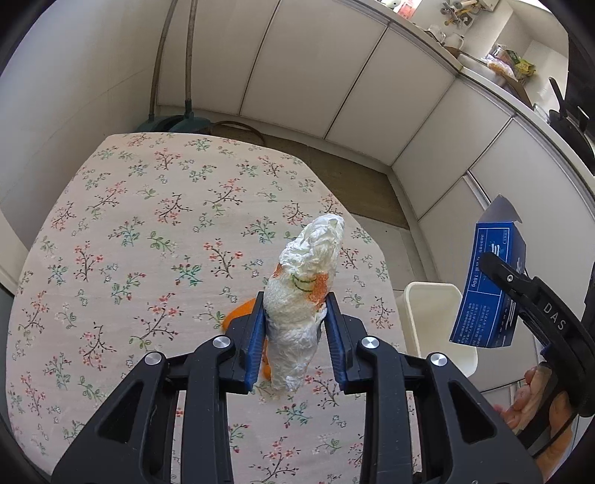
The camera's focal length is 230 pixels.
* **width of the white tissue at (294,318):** 3.0 cm
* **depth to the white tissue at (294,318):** 10.0 cm
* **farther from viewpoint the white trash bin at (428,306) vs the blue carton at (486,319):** the white trash bin
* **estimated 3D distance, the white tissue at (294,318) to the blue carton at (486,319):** 15.9 cm
